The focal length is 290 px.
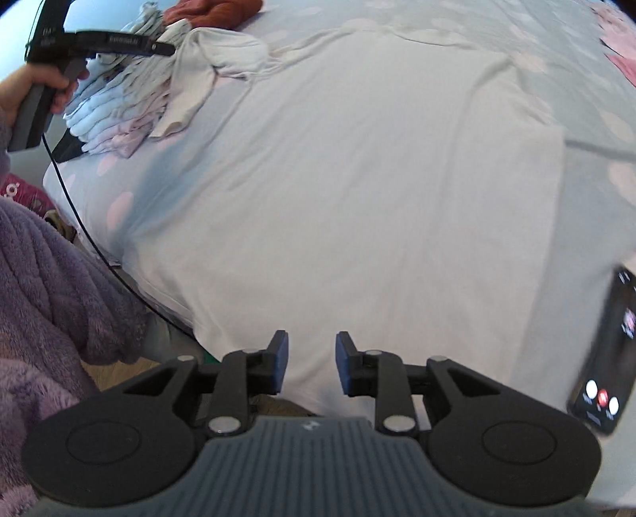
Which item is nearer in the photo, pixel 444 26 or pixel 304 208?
pixel 304 208

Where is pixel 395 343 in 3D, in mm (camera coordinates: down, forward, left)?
(59, 224, -66)

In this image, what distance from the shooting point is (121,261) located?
36.0 cm

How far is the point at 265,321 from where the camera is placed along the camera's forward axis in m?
0.262

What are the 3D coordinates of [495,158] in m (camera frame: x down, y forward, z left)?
(-0.118, 0.261, -0.198)

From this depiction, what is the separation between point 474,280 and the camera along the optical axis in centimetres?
22.2

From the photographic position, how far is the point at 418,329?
223 millimetres

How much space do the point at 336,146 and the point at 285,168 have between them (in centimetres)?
6.3

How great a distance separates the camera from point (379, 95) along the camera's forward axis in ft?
1.106

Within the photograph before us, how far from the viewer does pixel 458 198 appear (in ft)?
0.833

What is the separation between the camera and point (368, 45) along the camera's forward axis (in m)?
0.398

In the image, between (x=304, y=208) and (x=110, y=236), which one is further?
(x=110, y=236)

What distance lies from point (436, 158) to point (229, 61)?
0.418 metres

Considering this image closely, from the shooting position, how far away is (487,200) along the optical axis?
24.6 cm

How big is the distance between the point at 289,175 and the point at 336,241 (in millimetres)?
101

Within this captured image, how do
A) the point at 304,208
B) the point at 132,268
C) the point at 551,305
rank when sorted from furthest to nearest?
the point at 132,268, the point at 304,208, the point at 551,305

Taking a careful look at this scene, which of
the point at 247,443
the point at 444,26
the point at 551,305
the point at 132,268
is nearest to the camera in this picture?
the point at 247,443

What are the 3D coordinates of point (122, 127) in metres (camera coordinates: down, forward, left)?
(-0.259, 0.422, 0.349)

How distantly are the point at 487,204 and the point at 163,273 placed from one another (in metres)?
0.353

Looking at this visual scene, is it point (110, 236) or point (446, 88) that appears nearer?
point (446, 88)

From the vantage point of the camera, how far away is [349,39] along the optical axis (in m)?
0.418

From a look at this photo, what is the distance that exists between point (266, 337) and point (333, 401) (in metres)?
0.080

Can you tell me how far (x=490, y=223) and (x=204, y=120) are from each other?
1.396 feet
